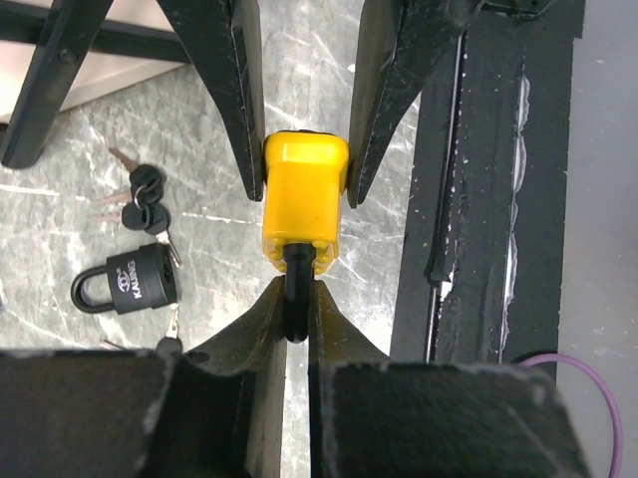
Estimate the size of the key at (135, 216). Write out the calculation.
Actual size ≈ 2.7 cm
Opposite edges: (121, 216), (151, 216)
Apparent size = 151 − 121 = 30 px
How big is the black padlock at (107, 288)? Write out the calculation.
Actual size ≈ 9.1 cm
Opposite edges: (72, 299), (173, 270)
Apparent size = √((173 − 72)² + (299 − 270)²) = 105 px
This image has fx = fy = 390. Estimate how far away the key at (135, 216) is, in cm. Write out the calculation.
Depth = focal length × actual size / apparent size = 390 × 2.7 / 30 = 35.1 cm
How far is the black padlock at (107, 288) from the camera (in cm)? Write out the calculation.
Depth = focal length × actual size / apparent size = 390 × 9.1 / 105 = 33.8 cm
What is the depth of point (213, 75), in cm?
9.4
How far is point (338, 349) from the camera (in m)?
0.082
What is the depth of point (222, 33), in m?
0.084
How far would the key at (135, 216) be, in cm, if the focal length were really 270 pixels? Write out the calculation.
Depth = focal length × actual size / apparent size = 270 × 2.7 / 30 = 24.3 cm
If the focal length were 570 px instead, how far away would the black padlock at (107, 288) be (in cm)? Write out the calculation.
Depth = focal length × actual size / apparent size = 570 × 9.1 / 105 = 49.4 cm
